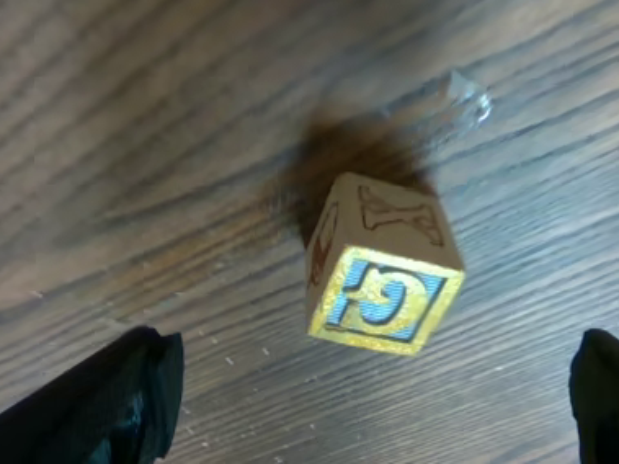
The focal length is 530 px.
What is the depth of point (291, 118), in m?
0.13
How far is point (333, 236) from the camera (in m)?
0.12
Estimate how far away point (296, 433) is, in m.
0.20
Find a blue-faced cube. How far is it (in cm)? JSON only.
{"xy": [382, 258], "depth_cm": 11.5}
